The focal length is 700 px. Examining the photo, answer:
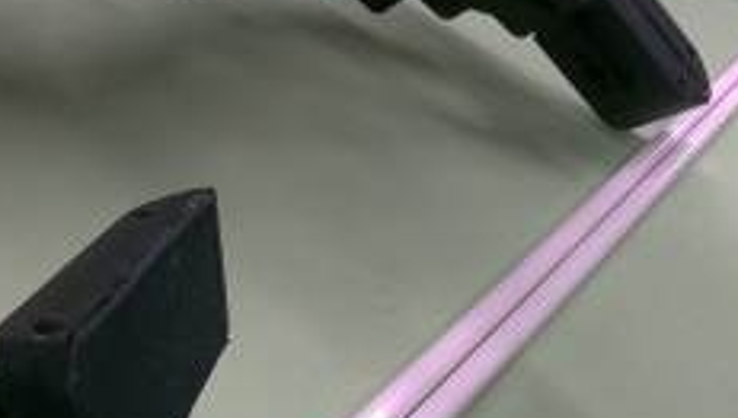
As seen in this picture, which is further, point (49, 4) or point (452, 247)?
point (49, 4)

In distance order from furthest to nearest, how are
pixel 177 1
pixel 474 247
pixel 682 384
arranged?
pixel 177 1 > pixel 474 247 > pixel 682 384

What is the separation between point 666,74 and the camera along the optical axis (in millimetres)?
157

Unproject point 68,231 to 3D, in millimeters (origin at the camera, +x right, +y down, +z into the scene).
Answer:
(-72, 5, 175)

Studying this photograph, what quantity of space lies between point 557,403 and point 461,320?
0.027 meters

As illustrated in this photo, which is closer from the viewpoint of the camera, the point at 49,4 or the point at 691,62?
the point at 691,62

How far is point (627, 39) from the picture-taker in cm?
15.5

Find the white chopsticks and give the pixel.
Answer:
(509, 311)

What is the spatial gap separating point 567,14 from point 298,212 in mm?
79

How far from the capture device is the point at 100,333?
0.220 ft

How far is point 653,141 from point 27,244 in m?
0.160

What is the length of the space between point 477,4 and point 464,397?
0.272 feet

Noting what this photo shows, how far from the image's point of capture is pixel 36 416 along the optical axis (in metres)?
0.065

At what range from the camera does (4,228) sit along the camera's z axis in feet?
0.579

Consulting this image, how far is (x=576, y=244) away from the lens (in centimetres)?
16.2

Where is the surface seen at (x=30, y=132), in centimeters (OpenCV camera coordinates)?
(-9.1, -2.1, 19.7)

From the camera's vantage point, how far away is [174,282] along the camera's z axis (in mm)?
82

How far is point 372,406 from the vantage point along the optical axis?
0.142 m
